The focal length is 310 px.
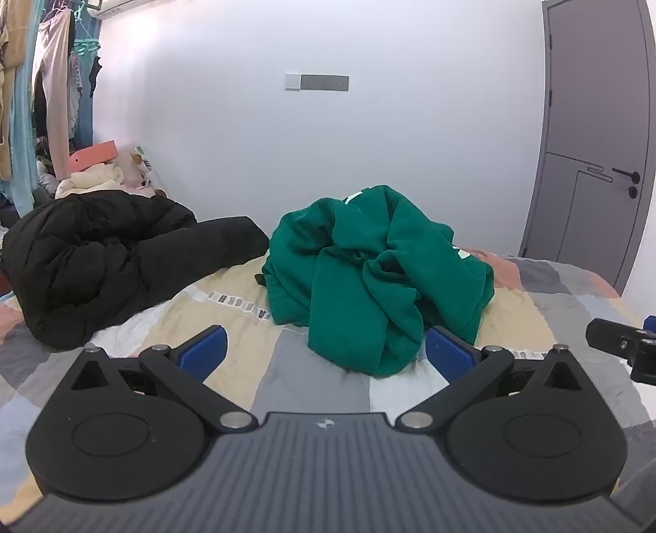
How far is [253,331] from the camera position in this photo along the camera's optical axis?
51.4 centimetres

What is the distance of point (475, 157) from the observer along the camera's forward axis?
1.64m

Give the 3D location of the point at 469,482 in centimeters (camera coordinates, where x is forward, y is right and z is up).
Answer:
(4.0, 2.5, -4.0)

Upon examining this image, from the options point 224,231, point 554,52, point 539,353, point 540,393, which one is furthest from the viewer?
point 554,52

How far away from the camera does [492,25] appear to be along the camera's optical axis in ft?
4.22

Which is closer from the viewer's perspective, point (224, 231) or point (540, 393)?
point (540, 393)

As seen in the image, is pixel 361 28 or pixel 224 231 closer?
pixel 224 231

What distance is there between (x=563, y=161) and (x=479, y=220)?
0.68 m

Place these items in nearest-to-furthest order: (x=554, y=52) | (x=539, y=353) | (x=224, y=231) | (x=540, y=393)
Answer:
(x=540, y=393) → (x=539, y=353) → (x=224, y=231) → (x=554, y=52)

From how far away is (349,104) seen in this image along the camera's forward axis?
1.55 m

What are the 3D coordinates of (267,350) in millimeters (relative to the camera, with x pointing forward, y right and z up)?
(474, -102, -144)

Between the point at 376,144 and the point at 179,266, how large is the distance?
136.1cm

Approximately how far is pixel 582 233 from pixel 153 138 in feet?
8.47

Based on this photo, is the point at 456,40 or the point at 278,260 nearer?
the point at 278,260

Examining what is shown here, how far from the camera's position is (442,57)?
1410 mm

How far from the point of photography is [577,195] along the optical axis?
127.1 centimetres

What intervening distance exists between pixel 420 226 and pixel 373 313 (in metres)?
0.19

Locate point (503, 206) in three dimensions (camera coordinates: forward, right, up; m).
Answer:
(1.744, 1.100, 0.350)

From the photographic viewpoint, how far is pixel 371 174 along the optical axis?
5.625ft

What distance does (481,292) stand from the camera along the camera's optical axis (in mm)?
514

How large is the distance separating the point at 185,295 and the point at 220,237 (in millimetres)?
181

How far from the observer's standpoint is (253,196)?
70.06 inches

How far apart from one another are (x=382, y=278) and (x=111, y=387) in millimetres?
488
